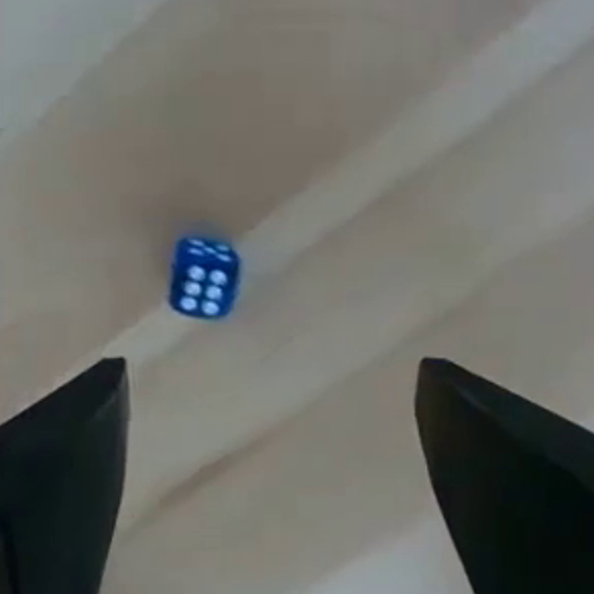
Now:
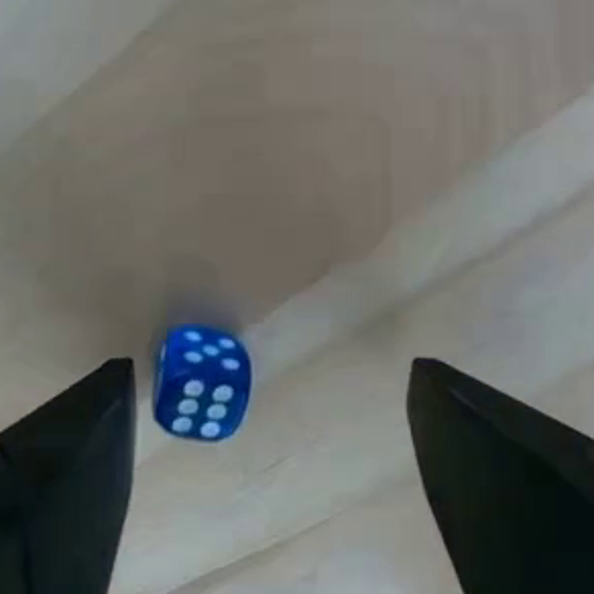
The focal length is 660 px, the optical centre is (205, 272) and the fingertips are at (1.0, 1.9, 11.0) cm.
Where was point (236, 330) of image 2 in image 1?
[234, 236]
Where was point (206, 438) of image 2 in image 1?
[208, 316]
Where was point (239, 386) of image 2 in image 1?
[231, 273]
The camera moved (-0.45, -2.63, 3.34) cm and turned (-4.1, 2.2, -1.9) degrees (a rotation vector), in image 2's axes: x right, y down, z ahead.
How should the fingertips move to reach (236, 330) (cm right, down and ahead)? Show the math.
In image 1: (234, 236)
Lens distortion: small
Corrected for the turn = (234, 236) rotated by (4.1, -2.2, 1.9) degrees = (211, 189)
Disparity in y = 189 - 330 = -141 px
Pixels from centre = 189 - 272 = -83 px
Depth = (focal length * move down - pixels from centre * move ahead) / disparity = (660 * (-2.63) - (-83) * 3.34) / (-141) = (-1735.8 - (-277.22)) / (-141) = -1458.58 / (-141) = 10.3 cm
Right of the camera = (x - centre x) * depth / focal length = (236 - 205) * 10.3 / 660 = 0.5 cm
Down from the camera = (y - centre y) * depth / focal length = (330 - 272) * 10.3 / 660 = 0.9 cm
Offset = (right, down, depth) - fingertips = (0.5, 0.9, 10.3) - (1.0, 1.9, 11.0) = (-0.5, -1.0, -0.7) cm
Between the fingers? maybe
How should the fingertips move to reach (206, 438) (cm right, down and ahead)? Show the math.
In image 1: (208, 316)
Lens distortion: small
Corrected for the turn = (208, 316) rotated by (4.1, -2.2, 1.9) degrees = (182, 268)
Disparity in y = 268 - 438 = -170 px
Pixels from centre = 268 - 272 = -4 px
Depth = (focal length * move down - pixels from centre * move ahead) / disparity = (660 * (-2.63) - (-4) * 3.34) / (-170) = (-1735.8 - (-13.36)) / (-170) = -1722.44 / (-170) = 10.1 cm
Right of the camera = (x - centre x) * depth / focal length = (206 - 205) * 10.1 / 660 = 0.0 cm
Down from the camera = (y - centre y) * depth / focal length = (438 - 272) * 10.1 / 660 = 2.5 cm
Offset = (right, down, depth) - fingertips = (0.0, 2.5, 10.1) - (1.0, 1.9, 11.0) = (-1.0, 0.6, -0.9) cm
Between the fingers? yes
